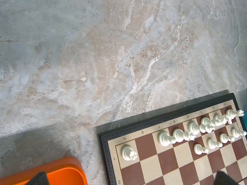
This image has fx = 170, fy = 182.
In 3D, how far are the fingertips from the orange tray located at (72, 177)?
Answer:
17.9 centimetres, roughly.
